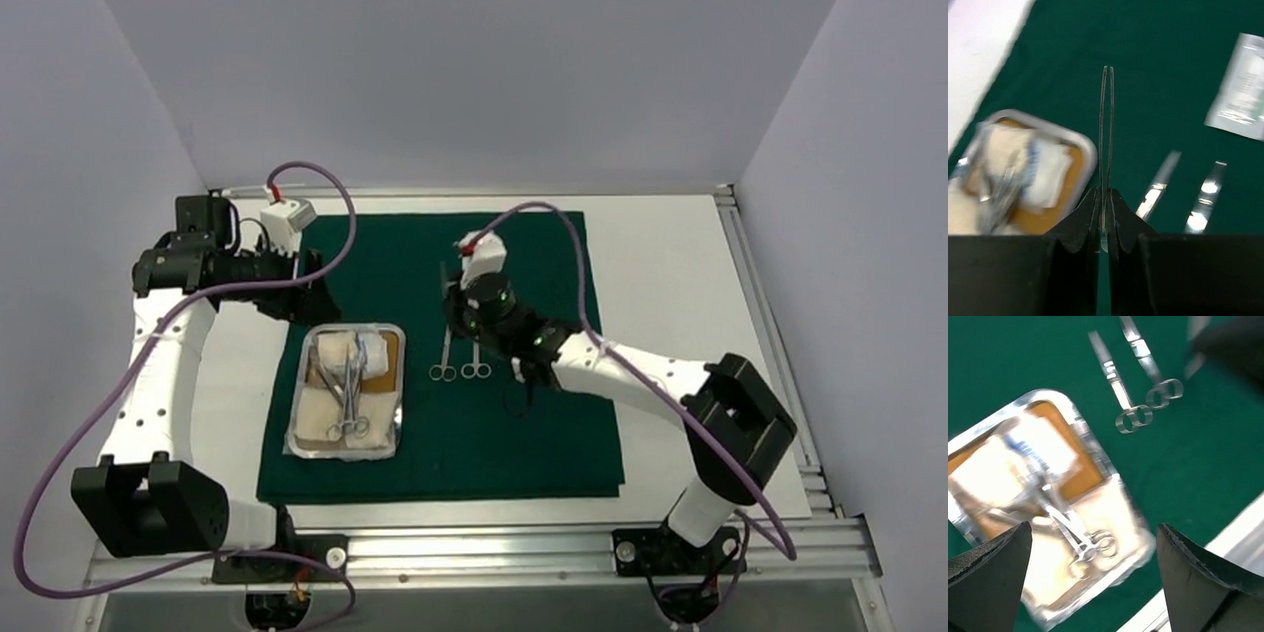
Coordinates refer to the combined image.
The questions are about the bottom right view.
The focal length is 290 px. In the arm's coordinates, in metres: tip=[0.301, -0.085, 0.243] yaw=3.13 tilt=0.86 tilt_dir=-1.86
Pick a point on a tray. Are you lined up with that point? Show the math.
Tray: at (1044, 394)
Where the gripper would land if it went straight down: (1048, 498)
Error right in the image ≈ -0.005 m
Error up in the image ≈ 0.125 m
Image right, in the arm's axes = (cos(yaw), sin(yaw)) = (cos(3.13), sin(3.13)) = (-1.000, 0.012)
Image up, in the arm's axes = (-sin(yaw), cos(yaw)) = (-0.012, -1.000)
Move = error right × image right + error up × image up = -0.005 × (-1.000, 0.012) + 0.125 × (-0.012, -1.000) = (0.004, -0.125) m
New position = tip + move = (0.301, -0.085) + (0.004, -0.125) = (0.305, -0.210) m
Length of the move = √(0.004² + (-0.125)²) = 0.125 m
Lined up (within 0.02 m)? 0.125 ≥ 0.02, so no
